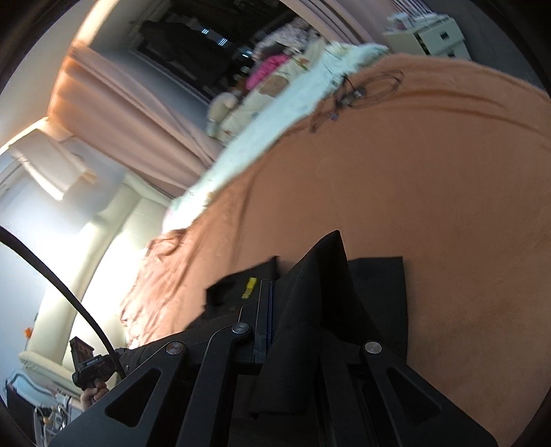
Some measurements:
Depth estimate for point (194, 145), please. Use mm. 1407
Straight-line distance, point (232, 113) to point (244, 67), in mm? 577
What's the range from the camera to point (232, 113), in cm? 135.4
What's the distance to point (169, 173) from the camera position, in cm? 156.8
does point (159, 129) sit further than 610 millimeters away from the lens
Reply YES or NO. YES
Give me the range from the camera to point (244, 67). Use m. 1.442
